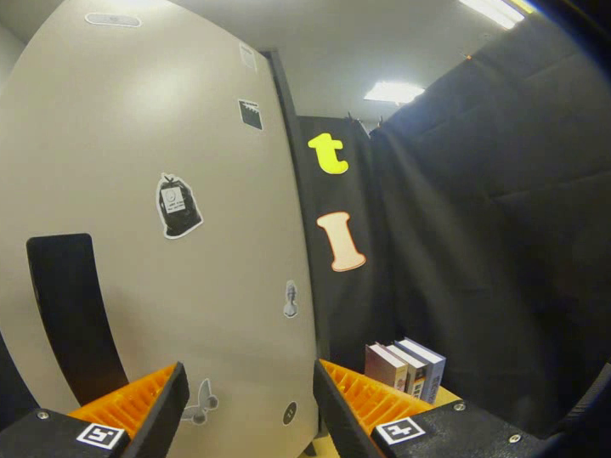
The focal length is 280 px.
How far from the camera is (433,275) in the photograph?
3.708ft

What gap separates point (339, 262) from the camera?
129.7 cm

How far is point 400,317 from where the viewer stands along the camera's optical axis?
1254 mm

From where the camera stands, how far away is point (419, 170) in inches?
49.28

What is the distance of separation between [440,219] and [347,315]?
65.0 cm

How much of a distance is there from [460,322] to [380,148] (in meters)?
1.13

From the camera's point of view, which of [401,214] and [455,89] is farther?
[401,214]

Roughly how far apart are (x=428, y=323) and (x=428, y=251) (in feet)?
1.20

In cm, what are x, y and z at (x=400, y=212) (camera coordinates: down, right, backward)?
(-10.3, 48.5, -135.4)

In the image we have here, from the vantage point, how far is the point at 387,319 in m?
1.28

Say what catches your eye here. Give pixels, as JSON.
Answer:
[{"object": "dark post", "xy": [305, 192]}, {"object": "tall pale cabinet door", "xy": [144, 212]}]

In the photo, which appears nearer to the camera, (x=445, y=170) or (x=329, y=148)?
(x=445, y=170)

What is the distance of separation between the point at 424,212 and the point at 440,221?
10.8 centimetres

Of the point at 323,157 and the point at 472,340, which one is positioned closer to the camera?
the point at 472,340

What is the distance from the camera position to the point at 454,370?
900 millimetres

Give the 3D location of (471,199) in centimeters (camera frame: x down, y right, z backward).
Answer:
(-14.4, 66.2, -95.6)

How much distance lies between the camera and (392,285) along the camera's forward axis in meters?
1.34

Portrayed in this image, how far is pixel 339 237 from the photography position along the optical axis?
134.5 centimetres
